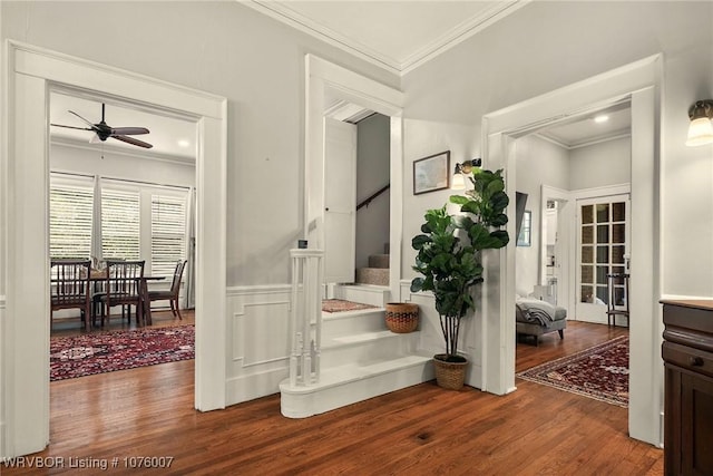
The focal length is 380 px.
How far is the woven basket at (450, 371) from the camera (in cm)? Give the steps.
Opposite edges: (450, 354), (450, 389)
Real span ≈ 28.8 cm
Span in the image = 389 - 354 = 35 px
Distance from the camera = focal length · real span / span in the image = 380 · 28.8 / 35 = 312.7 cm
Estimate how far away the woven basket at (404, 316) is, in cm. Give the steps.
Opposite edges: (384, 317), (419, 317)
Real span ≈ 32.9 cm
Span in the image = 419 - 384 = 35 px
Distance from the camera = focal length · real span / span in the image = 380 · 32.9 / 35 = 357.2 cm
